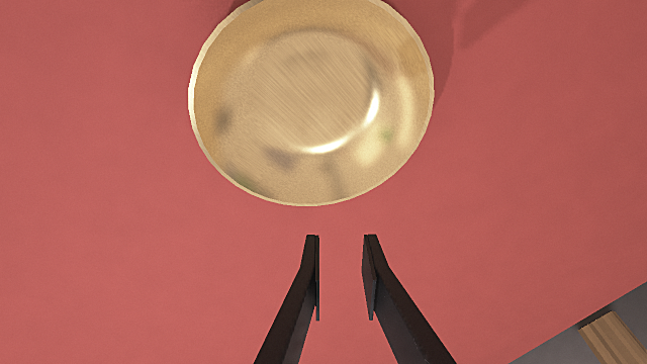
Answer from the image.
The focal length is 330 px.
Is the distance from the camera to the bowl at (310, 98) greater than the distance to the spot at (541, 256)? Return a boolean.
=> false
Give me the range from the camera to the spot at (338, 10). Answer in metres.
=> 0.192 m
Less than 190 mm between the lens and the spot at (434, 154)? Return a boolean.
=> false
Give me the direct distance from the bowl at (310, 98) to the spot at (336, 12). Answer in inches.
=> 2.6 in
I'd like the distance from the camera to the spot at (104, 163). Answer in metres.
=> 0.265 m
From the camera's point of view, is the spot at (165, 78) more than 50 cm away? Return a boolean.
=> false
